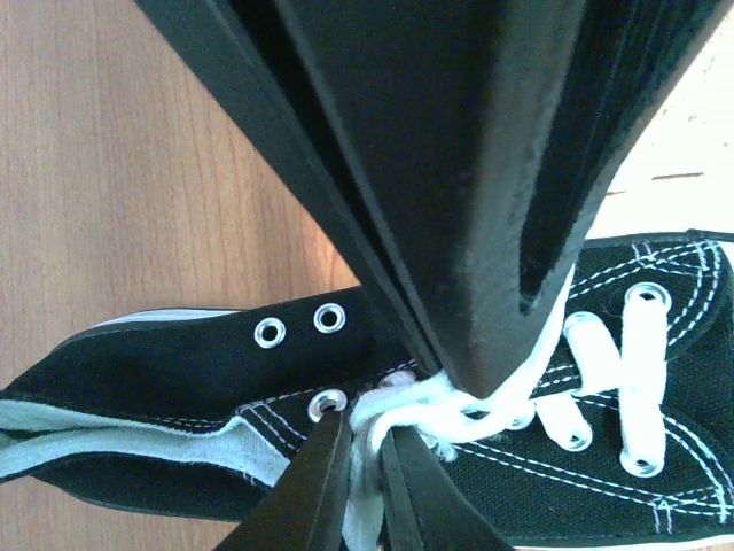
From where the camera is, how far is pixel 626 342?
104 millimetres

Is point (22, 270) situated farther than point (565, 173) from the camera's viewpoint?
Yes

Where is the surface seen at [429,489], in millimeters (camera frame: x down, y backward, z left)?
(29, -62, -9)

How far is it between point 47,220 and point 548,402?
19.1cm

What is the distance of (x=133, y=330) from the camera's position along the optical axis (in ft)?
0.439

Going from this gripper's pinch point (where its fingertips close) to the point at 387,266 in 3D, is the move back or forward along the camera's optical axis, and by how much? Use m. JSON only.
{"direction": "back", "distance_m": 0.036}

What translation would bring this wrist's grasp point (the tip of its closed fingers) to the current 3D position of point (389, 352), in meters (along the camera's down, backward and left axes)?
(-0.014, -0.025, -0.006)

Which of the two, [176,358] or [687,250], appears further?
[176,358]

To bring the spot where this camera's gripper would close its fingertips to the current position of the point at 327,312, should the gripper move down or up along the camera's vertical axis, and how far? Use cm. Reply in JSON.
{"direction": "up", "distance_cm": 2.5}

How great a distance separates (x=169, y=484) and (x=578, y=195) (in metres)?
0.124

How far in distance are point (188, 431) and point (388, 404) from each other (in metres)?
0.061

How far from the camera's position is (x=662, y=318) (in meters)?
0.103

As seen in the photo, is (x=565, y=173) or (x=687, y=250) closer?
(x=565, y=173)

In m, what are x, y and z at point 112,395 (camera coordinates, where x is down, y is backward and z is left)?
(0.033, -0.126, 0.071)

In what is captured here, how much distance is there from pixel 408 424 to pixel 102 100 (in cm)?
17.6

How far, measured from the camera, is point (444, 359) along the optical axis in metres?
0.070

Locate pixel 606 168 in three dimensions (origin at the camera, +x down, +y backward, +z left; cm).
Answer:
(-1.4, -5.7, -3.1)

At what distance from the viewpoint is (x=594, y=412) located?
0.360 feet

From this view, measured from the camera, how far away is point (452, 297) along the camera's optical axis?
0.051 metres

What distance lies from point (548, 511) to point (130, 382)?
0.117m

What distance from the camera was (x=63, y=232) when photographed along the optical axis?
0.176m

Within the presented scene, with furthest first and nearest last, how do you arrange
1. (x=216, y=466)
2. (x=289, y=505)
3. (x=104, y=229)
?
(x=104, y=229) → (x=216, y=466) → (x=289, y=505)

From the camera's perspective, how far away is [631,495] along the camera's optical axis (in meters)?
0.108

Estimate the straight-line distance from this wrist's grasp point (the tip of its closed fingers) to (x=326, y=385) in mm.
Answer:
27

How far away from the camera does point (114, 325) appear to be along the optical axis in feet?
0.452

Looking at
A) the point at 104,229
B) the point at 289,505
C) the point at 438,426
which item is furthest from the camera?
the point at 104,229
